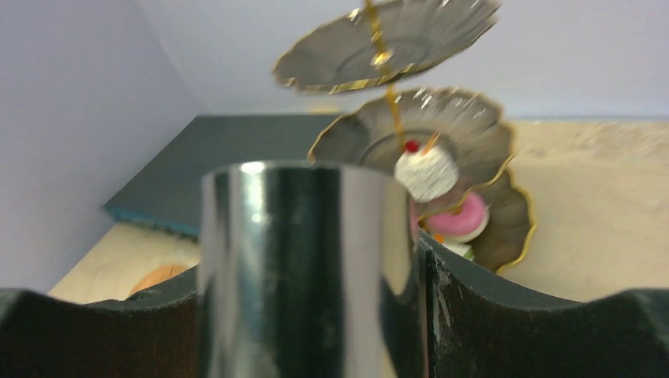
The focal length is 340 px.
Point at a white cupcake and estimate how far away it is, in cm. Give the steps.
Pixel: (426, 172)
Opposite edges: (407, 149), (445, 193)
Span in the image = √((445 - 407)² + (193 - 149)²) = 58 px
True span ≈ 5.0 cm
Depth = focal length · true span / span in the image = 340 · 5.0 / 58 = 29.3 cm
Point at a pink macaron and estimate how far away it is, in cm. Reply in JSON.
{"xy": [465, 220], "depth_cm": 37.8}
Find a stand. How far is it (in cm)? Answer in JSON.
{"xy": [394, 39], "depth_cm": 29.0}
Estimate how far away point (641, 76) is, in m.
0.44
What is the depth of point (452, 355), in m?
0.08
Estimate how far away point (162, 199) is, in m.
0.59
